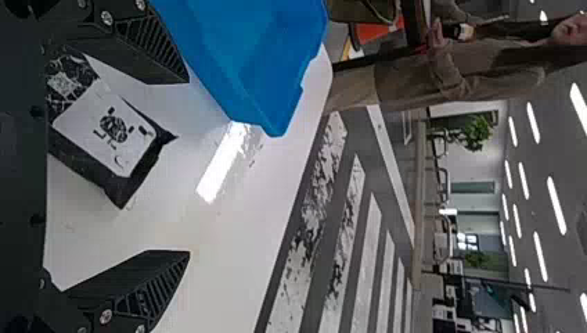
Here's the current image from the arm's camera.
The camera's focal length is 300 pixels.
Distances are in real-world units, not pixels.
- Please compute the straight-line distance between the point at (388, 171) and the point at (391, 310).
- 2.02m
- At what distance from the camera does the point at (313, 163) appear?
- 2.36m
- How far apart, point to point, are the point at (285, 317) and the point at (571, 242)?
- 5.96m
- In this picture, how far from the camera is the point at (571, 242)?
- 5.27m
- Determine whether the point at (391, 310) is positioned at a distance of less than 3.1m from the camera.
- no
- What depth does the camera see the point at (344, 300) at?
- 2.76m
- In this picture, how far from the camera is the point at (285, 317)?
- 1.88m
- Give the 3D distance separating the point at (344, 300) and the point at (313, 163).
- 1.36m
